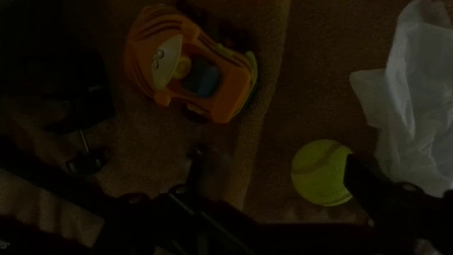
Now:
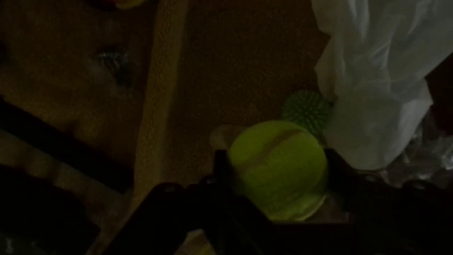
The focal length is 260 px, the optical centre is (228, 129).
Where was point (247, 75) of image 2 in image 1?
hidden
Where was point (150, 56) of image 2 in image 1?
[234, 152]
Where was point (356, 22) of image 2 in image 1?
[407, 128]
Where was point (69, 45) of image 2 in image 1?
[164, 146]
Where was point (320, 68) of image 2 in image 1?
[376, 155]
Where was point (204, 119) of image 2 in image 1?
[275, 196]
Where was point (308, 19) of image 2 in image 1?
[359, 117]
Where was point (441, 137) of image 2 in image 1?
out of view
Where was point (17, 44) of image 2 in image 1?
[120, 147]
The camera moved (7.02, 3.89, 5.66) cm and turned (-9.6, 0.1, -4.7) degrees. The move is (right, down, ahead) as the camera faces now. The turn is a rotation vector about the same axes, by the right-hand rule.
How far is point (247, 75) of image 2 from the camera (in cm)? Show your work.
Match in image 1: hidden, so can't triangulate
Depth by eye ≈ 21.9 cm
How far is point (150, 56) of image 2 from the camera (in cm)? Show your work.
Match in image 1: (234, 152)
Lens distortion: small
Without the rotation = (234, 152) rotated by (9.6, -0.1, 4.7) degrees = (233, 109)
Disparity in x = 233 − 150 = 83 px
Pixels from centre = 233 − 228 = 5 px
Depth = (focal length × move right − pixels from centre × move ahead) ÷ disparity = (260 × 7.02 − 5 × 5.66) ÷ 83 = (1825.2 − 28.3) ÷ 83 = 1796.9 ÷ 83 = 21.6 cm
